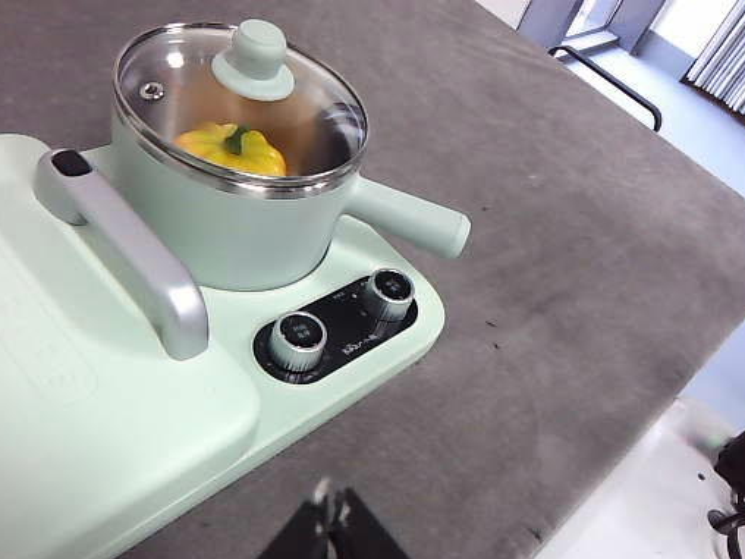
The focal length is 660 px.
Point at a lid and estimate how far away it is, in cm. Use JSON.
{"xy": [201, 81], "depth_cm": 40.1}
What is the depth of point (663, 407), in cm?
55.7
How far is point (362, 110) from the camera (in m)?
0.427
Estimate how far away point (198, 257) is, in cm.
40.3
